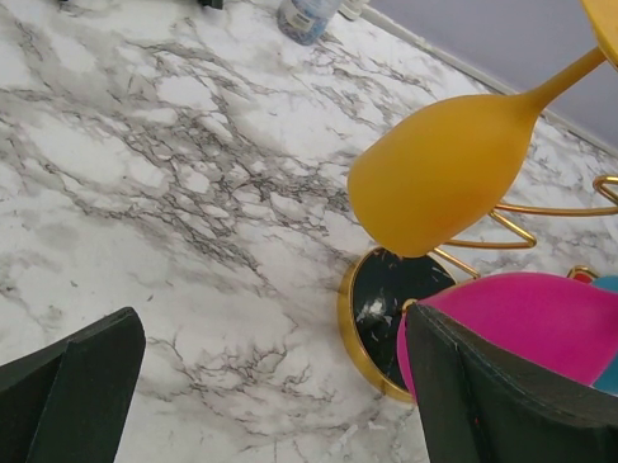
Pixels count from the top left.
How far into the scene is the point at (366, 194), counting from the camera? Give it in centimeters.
31.4 cm.
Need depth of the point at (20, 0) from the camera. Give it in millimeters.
Approximately 431 mm.
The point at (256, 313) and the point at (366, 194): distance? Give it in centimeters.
About 15.8 cm.
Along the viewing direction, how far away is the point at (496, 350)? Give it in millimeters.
Its depth is about 104 mm.
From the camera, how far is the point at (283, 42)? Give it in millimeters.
Depth: 581 mm.
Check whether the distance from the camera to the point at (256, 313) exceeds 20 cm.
yes
